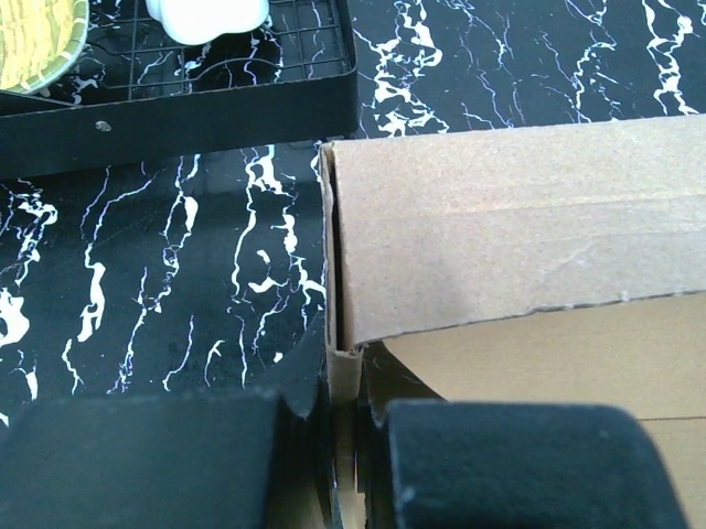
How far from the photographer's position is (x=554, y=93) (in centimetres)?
33.0

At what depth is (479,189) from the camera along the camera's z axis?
9.7 centimetres

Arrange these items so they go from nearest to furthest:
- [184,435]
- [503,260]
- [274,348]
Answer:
[184,435], [503,260], [274,348]

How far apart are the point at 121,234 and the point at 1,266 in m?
0.079

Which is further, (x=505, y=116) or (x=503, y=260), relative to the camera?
(x=505, y=116)

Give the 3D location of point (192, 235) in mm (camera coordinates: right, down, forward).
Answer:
(-109, -22, 288)

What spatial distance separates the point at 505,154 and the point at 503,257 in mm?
30

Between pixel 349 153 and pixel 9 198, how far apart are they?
315 mm

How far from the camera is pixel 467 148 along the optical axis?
0.340 feet

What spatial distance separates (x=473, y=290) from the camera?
8.3 cm

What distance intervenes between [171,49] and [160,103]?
5.98 inches

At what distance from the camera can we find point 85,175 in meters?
0.309

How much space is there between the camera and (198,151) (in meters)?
0.280

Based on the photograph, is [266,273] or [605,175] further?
[266,273]

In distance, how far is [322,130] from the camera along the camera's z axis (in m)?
0.275

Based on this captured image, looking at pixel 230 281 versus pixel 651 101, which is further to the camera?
pixel 651 101

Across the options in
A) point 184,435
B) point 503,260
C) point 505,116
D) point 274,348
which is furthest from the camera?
point 505,116

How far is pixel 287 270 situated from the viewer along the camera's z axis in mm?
276

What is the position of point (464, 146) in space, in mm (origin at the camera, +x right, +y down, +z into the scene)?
(27, -30, 104)

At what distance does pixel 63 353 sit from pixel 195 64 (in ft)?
0.793

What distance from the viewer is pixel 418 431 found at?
0.114 ft

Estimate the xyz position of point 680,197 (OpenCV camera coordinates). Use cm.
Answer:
(7.3, -1.6, 9.5)

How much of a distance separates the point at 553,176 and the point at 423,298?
4.6cm
